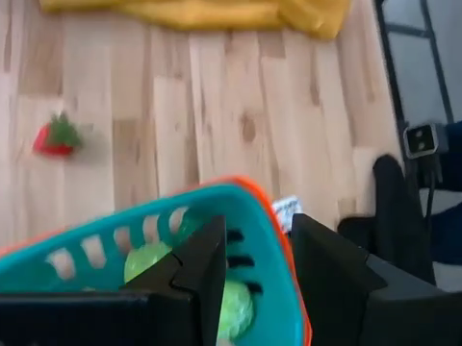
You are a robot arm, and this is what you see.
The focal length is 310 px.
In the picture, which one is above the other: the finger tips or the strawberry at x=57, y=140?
The strawberry at x=57, y=140
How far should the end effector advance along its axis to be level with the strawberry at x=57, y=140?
6.5 inches
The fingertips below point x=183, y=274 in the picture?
No
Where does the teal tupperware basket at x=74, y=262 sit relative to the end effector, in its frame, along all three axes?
6.1 inches left, 4.5 inches down, 5.4 inches forward
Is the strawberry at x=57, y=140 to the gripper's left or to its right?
Left
